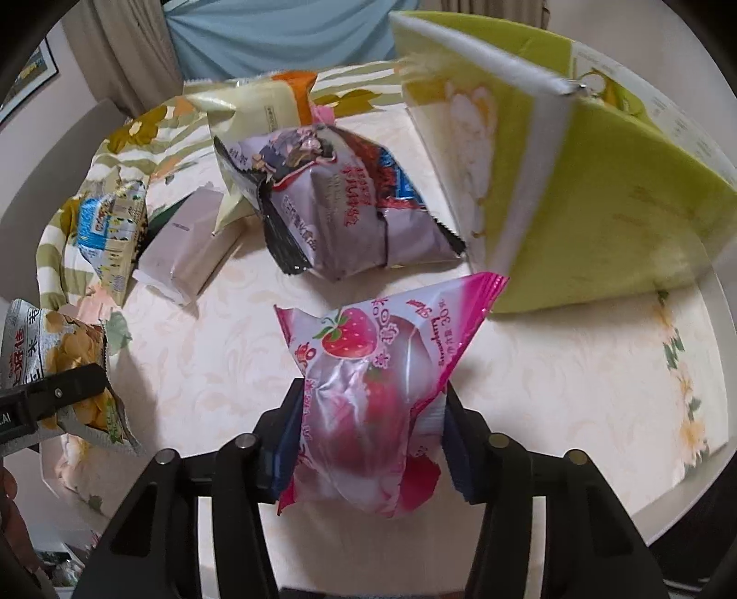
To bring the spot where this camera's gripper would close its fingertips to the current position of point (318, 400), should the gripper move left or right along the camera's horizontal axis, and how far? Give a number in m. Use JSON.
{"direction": "left", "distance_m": 0.018}

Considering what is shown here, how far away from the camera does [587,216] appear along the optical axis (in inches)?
2.72

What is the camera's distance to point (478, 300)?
9.4 cm

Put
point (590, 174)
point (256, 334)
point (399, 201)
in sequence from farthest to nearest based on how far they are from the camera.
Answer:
point (256, 334) → point (399, 201) → point (590, 174)

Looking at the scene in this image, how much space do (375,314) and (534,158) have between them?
75mm

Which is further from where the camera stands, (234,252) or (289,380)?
(234,252)

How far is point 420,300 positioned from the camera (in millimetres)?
98

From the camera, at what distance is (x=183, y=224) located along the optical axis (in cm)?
16.9

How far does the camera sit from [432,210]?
18.6cm

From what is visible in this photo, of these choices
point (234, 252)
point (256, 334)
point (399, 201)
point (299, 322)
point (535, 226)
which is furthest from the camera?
point (234, 252)

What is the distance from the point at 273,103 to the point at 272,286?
118 mm

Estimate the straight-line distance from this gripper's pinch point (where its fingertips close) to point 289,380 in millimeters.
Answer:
48

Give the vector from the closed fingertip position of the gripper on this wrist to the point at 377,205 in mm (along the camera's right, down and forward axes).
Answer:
(3, -90, 1)

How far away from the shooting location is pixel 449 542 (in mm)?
99

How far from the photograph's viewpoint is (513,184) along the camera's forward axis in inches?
3.11

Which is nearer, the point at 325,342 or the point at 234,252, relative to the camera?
the point at 325,342

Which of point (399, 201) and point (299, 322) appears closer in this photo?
point (299, 322)

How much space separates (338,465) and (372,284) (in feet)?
0.348

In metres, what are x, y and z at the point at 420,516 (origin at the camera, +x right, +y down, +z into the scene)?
(0.024, 0.095, 0.108)

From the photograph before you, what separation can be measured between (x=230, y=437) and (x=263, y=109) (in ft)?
0.626

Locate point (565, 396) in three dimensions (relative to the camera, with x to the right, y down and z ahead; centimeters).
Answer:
(10.8, 4.4, 12.3)

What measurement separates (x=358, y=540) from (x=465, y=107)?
203 mm

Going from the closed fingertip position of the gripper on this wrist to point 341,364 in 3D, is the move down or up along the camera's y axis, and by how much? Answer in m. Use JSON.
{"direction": "up", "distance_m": 0.020}

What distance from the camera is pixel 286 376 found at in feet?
0.484

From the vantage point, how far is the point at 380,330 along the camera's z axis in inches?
3.80

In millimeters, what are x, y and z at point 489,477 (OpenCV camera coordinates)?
(34, 46, 65)

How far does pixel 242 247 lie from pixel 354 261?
4.32 inches
